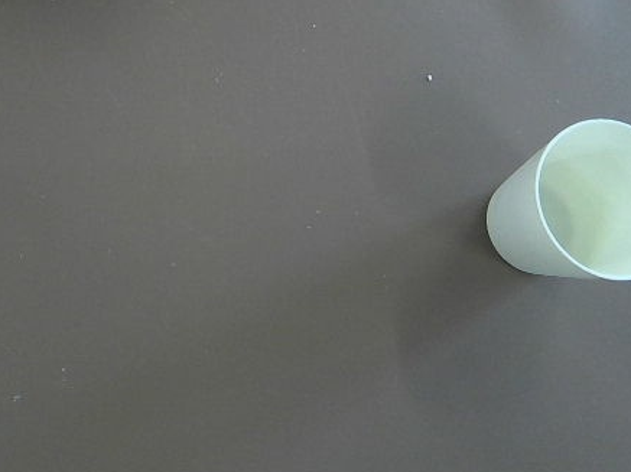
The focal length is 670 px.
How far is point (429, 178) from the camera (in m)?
0.393
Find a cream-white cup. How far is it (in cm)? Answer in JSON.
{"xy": [592, 208], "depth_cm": 38.2}
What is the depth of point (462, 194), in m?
0.393
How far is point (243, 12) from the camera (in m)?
0.405
